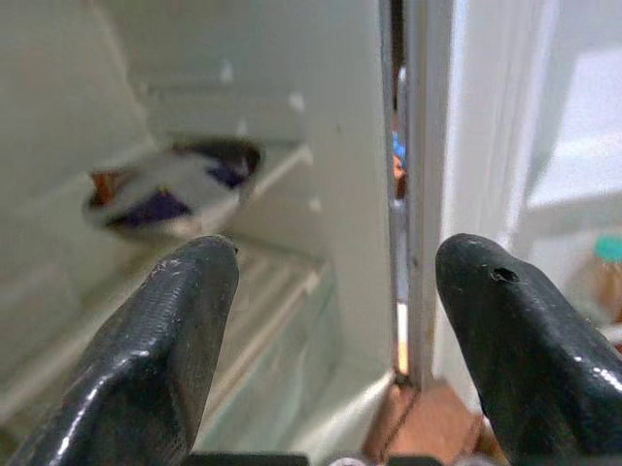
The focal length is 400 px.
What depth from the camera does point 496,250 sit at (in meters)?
0.085

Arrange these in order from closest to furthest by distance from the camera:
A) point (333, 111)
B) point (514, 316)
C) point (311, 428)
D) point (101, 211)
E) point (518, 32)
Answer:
point (514, 316) < point (518, 32) < point (101, 211) < point (333, 111) < point (311, 428)

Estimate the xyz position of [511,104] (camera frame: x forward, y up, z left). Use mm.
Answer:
(290, 94, -146)

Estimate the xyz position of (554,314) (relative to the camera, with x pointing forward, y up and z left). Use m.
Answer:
(0.064, -0.013, -0.039)

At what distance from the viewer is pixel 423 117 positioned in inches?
14.67

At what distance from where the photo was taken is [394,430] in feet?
2.044

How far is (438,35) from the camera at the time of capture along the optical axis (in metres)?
0.322

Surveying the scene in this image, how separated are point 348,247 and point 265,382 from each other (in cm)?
19.7

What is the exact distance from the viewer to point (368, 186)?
0.447 metres

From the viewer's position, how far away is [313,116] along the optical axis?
0.420 metres

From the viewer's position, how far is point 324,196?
0.482m

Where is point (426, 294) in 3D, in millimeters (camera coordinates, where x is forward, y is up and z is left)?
(518, -83, -147)

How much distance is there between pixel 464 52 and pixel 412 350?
1.443ft

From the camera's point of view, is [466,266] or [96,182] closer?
[466,266]

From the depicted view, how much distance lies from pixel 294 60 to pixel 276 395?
1.302ft

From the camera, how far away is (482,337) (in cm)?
8.0

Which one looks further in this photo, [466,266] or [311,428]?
[311,428]

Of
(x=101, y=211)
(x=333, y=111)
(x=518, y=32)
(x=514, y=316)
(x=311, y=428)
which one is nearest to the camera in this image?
(x=514, y=316)

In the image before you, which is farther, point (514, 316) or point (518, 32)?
point (518, 32)

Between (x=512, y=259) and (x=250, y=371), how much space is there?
1.259ft

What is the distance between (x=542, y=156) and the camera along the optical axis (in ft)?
1.262

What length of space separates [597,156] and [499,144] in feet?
0.486

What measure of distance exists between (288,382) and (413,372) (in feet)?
0.762
